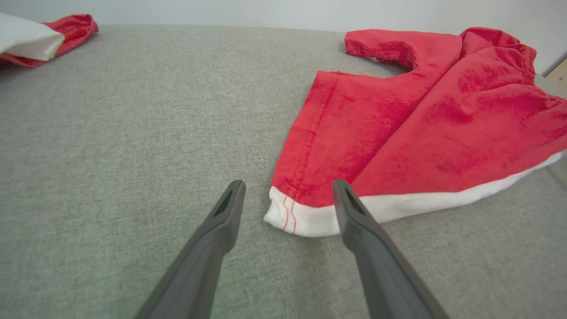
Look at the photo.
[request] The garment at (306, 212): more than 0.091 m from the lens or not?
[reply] yes
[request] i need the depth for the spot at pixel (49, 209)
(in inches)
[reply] 3.9 in
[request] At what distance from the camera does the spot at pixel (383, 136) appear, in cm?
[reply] 15.5 cm
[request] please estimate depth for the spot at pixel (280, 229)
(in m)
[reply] 0.110 m
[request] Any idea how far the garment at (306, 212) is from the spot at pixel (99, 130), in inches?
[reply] 5.2 in
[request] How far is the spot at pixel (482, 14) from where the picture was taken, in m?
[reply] 0.604 m
